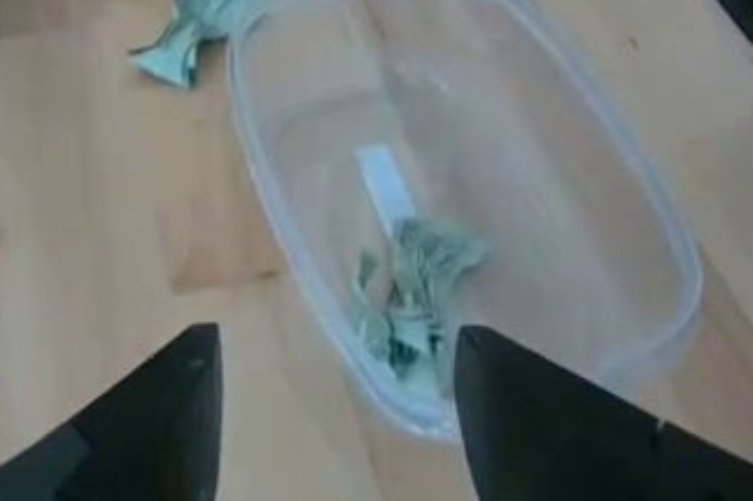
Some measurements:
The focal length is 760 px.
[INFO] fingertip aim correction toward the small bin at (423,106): Right: 4 cm; up: 0 cm
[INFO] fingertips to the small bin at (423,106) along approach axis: 17 cm
